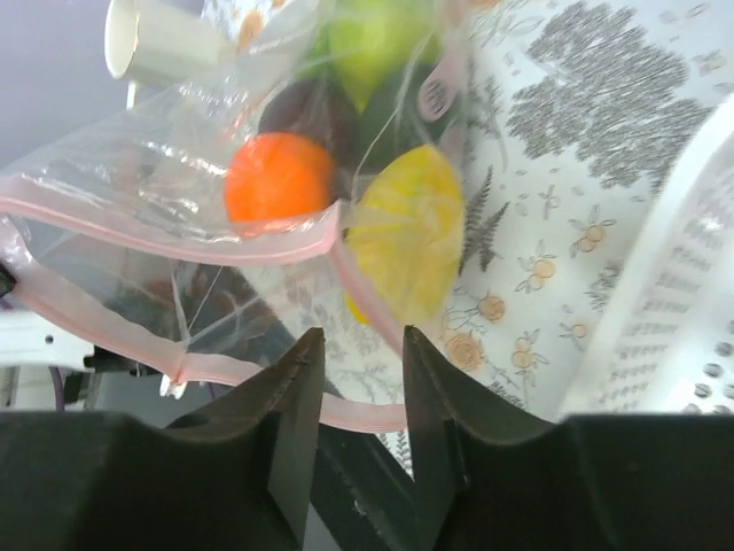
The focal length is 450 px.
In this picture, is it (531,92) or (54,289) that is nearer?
(54,289)

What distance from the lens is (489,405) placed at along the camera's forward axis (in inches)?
3.27

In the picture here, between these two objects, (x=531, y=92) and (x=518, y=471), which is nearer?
(x=518, y=471)

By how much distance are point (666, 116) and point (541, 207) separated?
0.258 ft

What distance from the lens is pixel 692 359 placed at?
0.751ft

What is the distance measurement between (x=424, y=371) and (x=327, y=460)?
1.169ft

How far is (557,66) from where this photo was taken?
27.2cm

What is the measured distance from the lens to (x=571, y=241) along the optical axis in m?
0.27

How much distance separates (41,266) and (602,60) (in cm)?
29.8

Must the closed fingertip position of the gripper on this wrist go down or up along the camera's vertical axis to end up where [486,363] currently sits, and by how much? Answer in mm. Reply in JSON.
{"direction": "down", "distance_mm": 38}

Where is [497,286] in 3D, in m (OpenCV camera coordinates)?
(0.088, 0.004, 0.304)

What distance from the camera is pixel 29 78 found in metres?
0.52

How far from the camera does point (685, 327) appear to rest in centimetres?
22.6

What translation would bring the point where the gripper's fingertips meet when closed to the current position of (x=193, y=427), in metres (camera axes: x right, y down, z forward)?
(-0.025, 0.003, -0.081)

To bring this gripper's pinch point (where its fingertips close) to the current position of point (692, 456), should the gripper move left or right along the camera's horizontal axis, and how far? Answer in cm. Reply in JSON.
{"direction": "right", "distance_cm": 2.5}

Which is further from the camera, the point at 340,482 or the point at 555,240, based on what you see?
the point at 340,482

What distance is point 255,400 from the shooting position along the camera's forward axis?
0.09 meters

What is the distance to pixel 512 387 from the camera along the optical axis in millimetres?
300

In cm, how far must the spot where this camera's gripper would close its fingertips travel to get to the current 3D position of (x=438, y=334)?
19.5

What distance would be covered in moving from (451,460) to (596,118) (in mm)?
265

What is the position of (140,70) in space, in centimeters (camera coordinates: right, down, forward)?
(-21.7, -20.0, 42.6)

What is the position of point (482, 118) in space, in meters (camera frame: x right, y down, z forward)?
(0.079, -0.111, 0.307)

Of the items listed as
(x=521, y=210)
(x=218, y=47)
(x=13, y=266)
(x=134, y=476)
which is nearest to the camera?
(x=134, y=476)

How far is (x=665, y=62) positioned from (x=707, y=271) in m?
0.11

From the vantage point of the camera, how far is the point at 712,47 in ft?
0.73

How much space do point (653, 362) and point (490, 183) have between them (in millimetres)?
147

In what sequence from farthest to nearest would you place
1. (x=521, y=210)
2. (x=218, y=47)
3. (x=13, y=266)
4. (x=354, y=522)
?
(x=218, y=47), (x=354, y=522), (x=521, y=210), (x=13, y=266)
